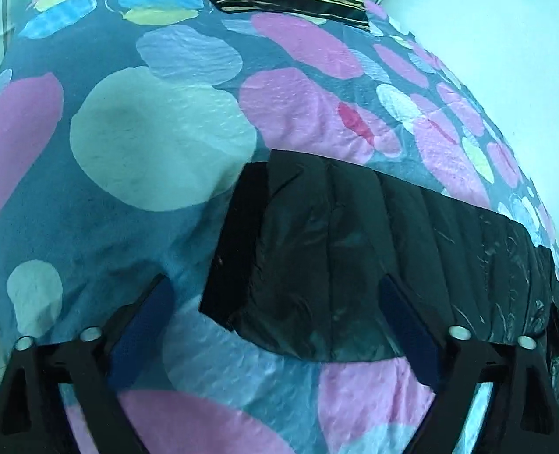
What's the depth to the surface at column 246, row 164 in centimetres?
14.3 centimeters
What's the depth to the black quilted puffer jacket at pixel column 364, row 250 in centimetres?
14.5 centimeters
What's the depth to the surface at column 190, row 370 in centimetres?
10.0 centimeters
